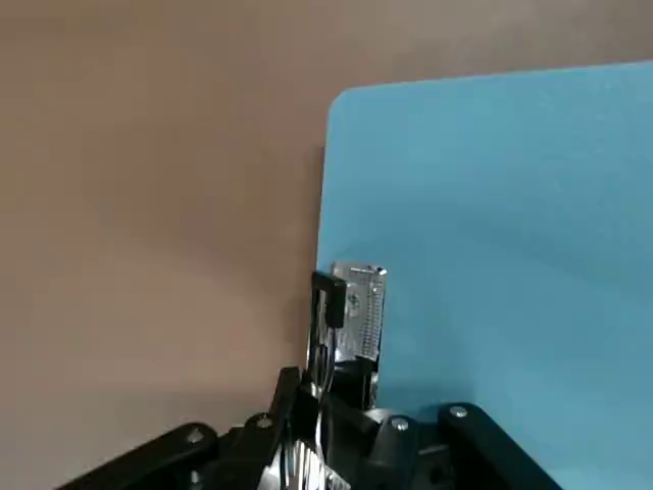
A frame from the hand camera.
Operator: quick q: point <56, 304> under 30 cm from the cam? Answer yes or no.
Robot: Yes
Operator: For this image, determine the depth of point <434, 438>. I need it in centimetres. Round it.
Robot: 10 cm
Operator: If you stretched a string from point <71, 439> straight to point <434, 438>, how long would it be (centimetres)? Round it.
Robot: 19 cm
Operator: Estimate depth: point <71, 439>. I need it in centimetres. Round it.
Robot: 20 cm
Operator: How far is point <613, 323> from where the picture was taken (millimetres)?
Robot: 166 mm
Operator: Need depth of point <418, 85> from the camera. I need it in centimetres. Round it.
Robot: 19 cm
